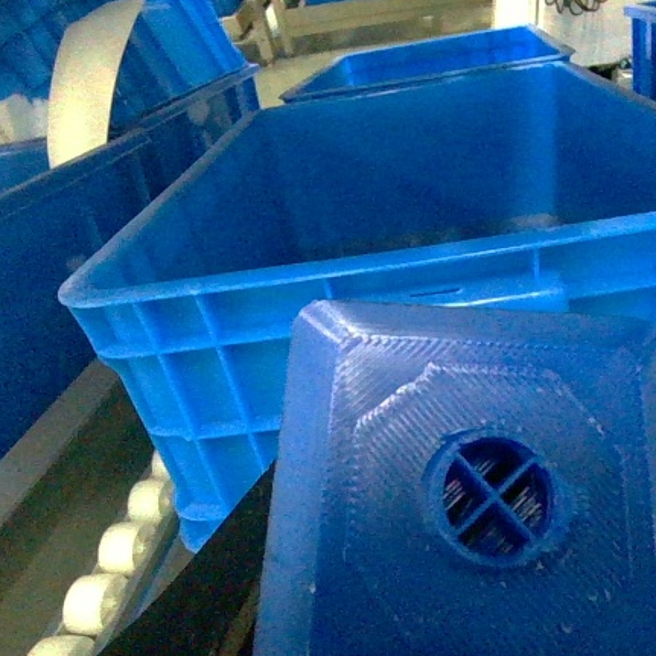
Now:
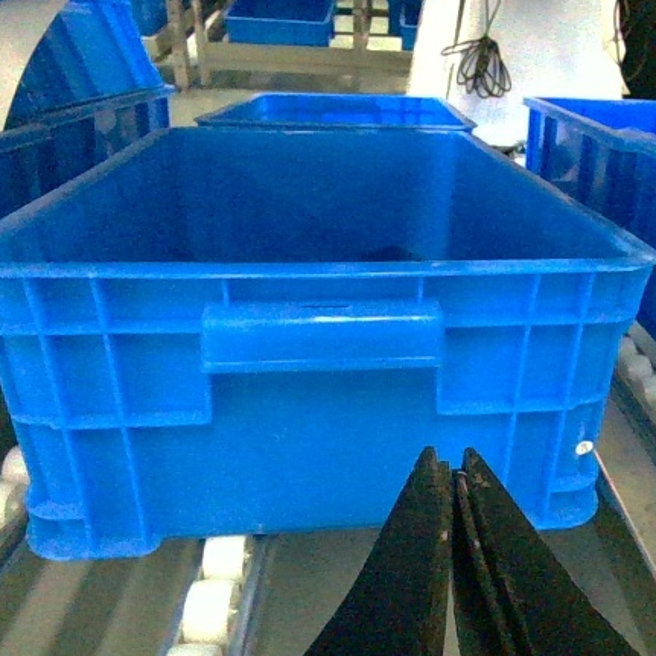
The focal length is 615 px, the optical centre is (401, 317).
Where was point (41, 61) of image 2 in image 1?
[131, 66]
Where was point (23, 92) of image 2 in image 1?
[119, 99]
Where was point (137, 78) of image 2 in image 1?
[222, 63]
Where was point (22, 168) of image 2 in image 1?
[129, 175]
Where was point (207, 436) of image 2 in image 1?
hidden
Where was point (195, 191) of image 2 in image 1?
[291, 170]
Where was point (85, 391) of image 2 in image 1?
[209, 402]
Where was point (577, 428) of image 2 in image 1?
out of view
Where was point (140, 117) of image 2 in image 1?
[231, 102]
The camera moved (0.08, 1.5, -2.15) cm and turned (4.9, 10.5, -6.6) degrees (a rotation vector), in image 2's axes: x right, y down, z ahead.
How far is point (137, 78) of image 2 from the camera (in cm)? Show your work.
In image 1: (222, 63)
Lens distortion: small
With the camera's turn undone = (222, 63) rotated by (-4.9, -10.5, 6.6) degrees = (130, 82)
Disparity in x = 130 - 137 = -7 px, too small to triangulate
Depth by eye ~ 91.4 cm
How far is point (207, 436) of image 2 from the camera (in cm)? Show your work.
In image 1: hidden, so can't triangulate
Depth by eye ~ 29.3 cm
